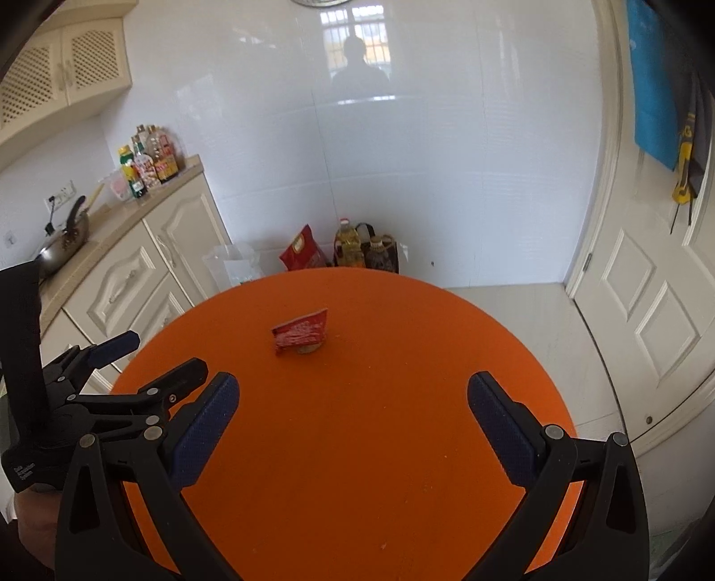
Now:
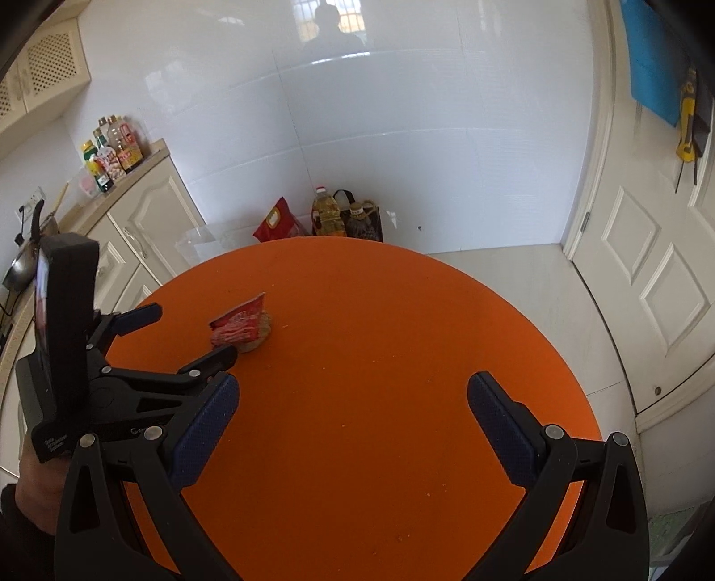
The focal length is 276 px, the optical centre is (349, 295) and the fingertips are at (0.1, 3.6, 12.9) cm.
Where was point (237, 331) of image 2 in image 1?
[302, 336]
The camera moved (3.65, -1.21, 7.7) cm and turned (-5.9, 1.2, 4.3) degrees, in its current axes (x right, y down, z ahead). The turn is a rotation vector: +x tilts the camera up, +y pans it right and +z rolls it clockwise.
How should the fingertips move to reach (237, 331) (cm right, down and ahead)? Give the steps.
Match in image 1: (302, 336)
Lens distortion: too large to triangulate
Depth by eye ≈ 21.1 cm
Right of the camera ≈ -9.1 cm
Down from the camera ≈ 3.0 cm
From the fingertips = (right, down, depth) − fingertips = (-9.1, 3.0, 21.1) − (0.1, 3.6, 12.9) = (-9.2, -0.6, 8.2) cm
Between the fingers? no
